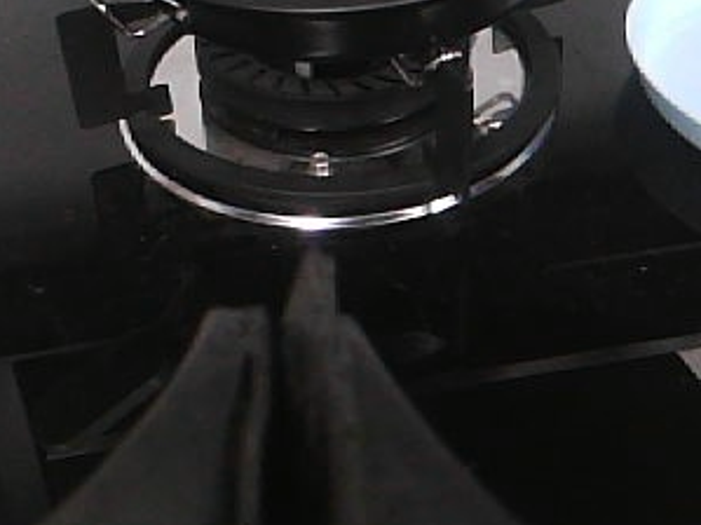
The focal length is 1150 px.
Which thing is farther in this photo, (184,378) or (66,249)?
(66,249)

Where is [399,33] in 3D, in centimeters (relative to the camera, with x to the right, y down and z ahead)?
(1.6, -7.2, 35.9)

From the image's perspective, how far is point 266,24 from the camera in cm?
35.6

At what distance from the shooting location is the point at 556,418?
34.2 centimetres

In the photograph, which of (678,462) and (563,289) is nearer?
(678,462)

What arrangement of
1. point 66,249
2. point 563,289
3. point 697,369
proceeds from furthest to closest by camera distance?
1. point 66,249
2. point 563,289
3. point 697,369

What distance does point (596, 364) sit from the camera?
356 millimetres

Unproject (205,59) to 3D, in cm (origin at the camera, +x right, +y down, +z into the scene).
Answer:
(-5.5, -7.6, 42.7)

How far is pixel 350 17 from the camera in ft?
1.146

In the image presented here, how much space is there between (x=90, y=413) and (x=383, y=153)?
140 mm

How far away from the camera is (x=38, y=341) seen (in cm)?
37.3

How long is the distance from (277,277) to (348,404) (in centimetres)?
30.0

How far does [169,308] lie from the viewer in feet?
1.248

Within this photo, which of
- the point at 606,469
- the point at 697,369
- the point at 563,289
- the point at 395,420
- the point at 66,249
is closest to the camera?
the point at 395,420

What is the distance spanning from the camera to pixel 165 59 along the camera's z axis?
0.463 meters

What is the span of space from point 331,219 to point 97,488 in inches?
12.53

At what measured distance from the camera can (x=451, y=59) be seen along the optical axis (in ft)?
1.203

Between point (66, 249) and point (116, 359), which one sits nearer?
point (116, 359)

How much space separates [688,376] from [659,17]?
0.183 metres

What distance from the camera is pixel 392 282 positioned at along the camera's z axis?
1.261 feet

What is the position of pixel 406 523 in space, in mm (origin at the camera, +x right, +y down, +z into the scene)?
(4, 17, 80)

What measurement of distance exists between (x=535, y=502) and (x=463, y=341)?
60 mm

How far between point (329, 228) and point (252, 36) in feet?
0.249
